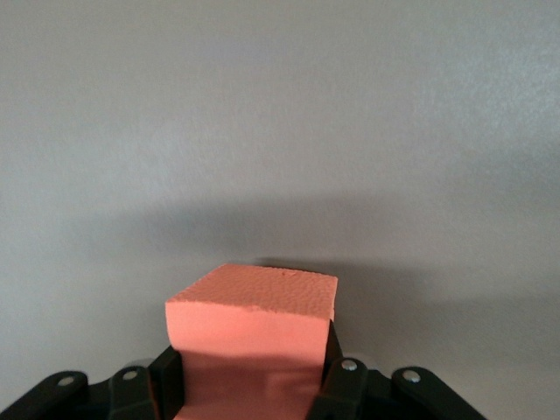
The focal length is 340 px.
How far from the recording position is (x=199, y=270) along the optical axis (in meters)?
0.204

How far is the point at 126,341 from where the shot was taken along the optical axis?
22.6cm

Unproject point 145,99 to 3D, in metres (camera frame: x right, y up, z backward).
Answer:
(-0.080, 0.066, -0.199)

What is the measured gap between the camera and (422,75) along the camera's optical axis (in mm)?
159

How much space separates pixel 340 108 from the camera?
6.74 inches

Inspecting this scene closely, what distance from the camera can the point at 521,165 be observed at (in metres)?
0.153

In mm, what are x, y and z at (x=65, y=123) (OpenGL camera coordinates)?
(-140, 56, -216)

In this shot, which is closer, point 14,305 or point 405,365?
point 405,365

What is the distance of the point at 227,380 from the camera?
116 millimetres

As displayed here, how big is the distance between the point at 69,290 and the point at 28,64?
15.2cm

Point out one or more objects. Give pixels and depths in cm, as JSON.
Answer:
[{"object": "orange cube", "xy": [254, 338], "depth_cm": 11.1}]

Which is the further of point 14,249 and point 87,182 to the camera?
point 14,249

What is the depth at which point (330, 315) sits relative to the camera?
110mm

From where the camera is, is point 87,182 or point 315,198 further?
point 87,182

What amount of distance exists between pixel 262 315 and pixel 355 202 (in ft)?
0.290

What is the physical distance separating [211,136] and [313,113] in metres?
0.059

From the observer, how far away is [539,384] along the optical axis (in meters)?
0.163

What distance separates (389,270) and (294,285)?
0.061 metres
